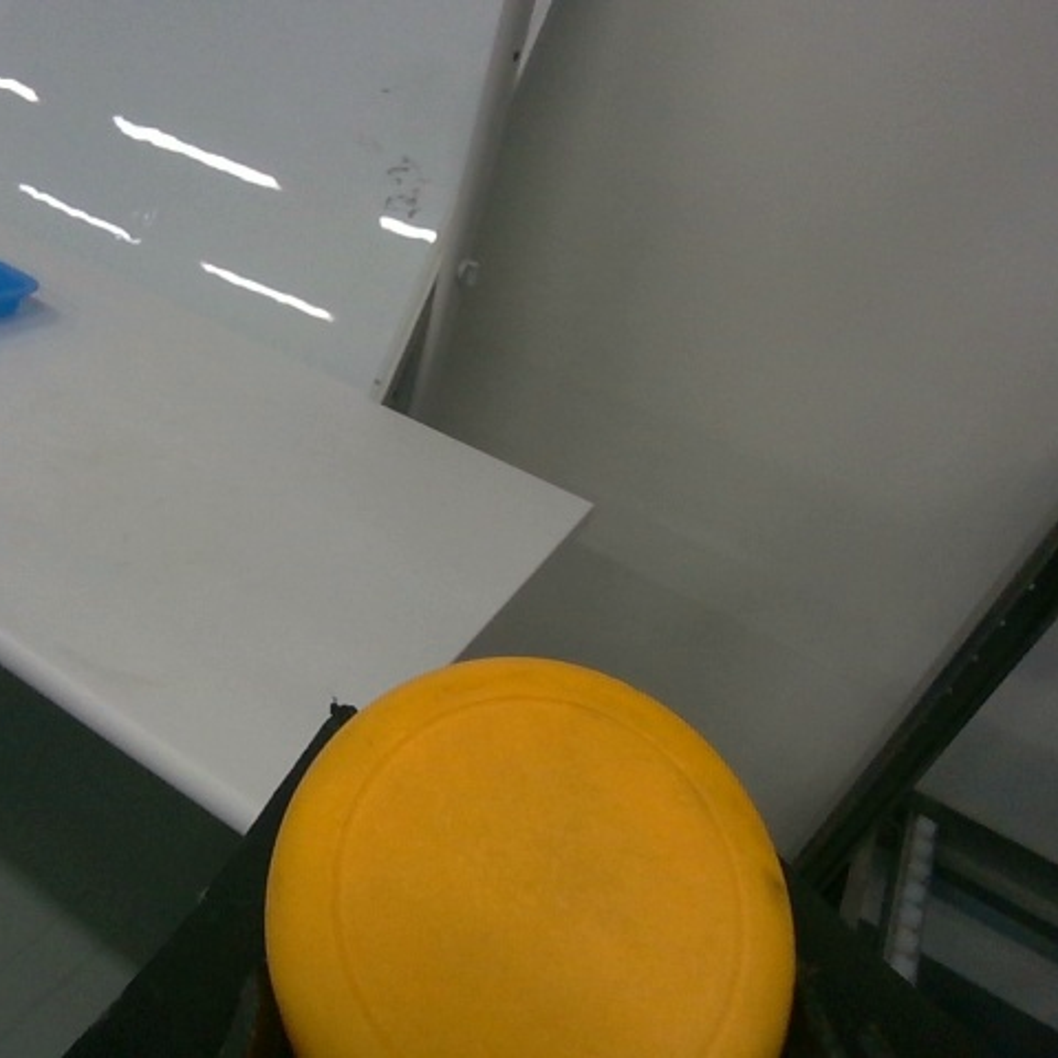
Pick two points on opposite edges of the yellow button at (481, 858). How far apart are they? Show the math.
Real span ≈ 3.9 cm
Endpoints: (274, 858), (774, 858)
Apparent span = 774 − 274 = 500 px
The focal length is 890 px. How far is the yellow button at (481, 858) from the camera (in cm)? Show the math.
Distance = focal length × real span / apparent span = 890 × 3.9 / 500 = 6.9 cm
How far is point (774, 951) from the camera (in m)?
0.065
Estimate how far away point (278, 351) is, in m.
0.972
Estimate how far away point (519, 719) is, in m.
0.075
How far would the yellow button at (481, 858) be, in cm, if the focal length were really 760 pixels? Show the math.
Distance = focal length × real span / apparent span = 760 × 3.9 / 500 = 5.9 cm
